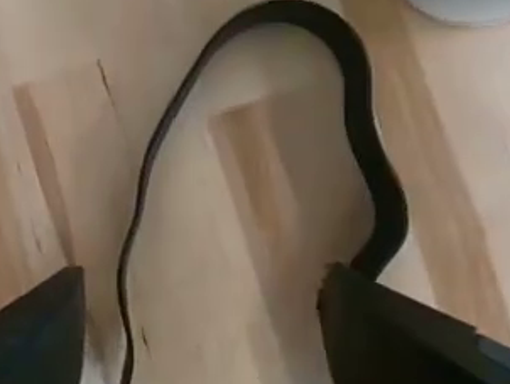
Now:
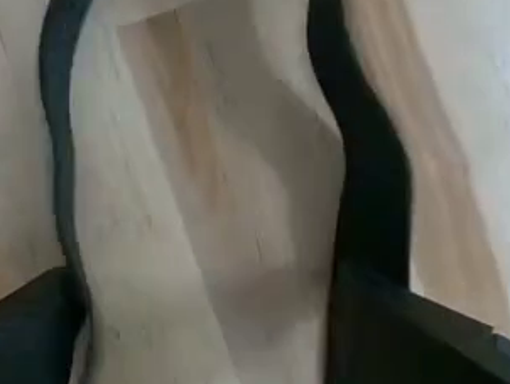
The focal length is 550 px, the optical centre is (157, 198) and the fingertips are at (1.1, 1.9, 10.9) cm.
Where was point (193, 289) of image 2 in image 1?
[257, 311]
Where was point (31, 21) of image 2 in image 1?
[141, 109]
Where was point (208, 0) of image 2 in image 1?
[276, 97]
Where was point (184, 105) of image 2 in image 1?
[255, 173]
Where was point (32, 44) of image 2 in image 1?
[142, 127]
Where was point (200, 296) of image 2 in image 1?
[262, 316]
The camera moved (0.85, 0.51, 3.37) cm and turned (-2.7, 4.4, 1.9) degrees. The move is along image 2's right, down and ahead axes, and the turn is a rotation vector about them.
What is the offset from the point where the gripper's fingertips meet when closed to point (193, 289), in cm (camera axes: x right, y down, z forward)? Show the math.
Same point in image 1: (257, 311)
Lens distortion: small
Corrected for the turn = (257, 311) rotated by (2.7, -4.4, -1.9) degrees = (216, 281)
Disparity in x = 216 − 193 = 23 px
Pixels from centre = 216 − 157 = 59 px
Depth = (focal length × move right − pixels from centre × move ahead) / disparity = (550 × 0.85 − 59 × 3.37) / 23 = (467.5 − 198.83) / 23 = 268.67 / 23 = 11.7 cm
Right of the camera = (x − centre x) × depth / focal length = (193 − 157) × 11.7 / 550 = 0.8 cm
Down from the camera = (y − centre y) × depth / focal length = (289 − 198) × 11.7 / 550 = 1.9 cm
From the fingertips = (right, down, depth) − fingertips = (0.8, 1.9, 11.7) − (1.1, 1.9, 10.9) = (-0.3, 0.0, 0.8) cm
If I closed now, would that point be between the fingertips? maybe
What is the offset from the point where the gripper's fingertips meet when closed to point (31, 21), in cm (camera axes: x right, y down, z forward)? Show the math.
Same point in image 1: (141, 109)
Lens distortion: small
Corrected for the turn = (141, 109) rotated by (2.7, -4.4, -1.9) degrees = (95, 83)
Disparity in x = 95 − 31 = 64 px
Pixels from centre = 95 − 157 = -62 px
Depth = (focal length × move right − pixels from centre × move ahead) / disparity = (550 × 0.85 − (-62) × 3.37) / 64 = (467.5 − (-208.94)) / 64 = 676.44 / 64 = 10.6 cm
Right of the camera = (x − centre x) × depth / focal length = (31 − 157) × 10.6 / 550 = -2.4 cm
Down from the camera = (y − centre y) × depth / focal length = (21 − 198) × 10.6 / 550 = -3.4 cm
From the fingertips = (right, down, depth) − fingertips = (-2.4, -3.4, 10.6) − (1.1, 1.9, 10.9) = (-3.5, -5.3, -0.3) cm
If I closed now, would that point be between the fingertips? no
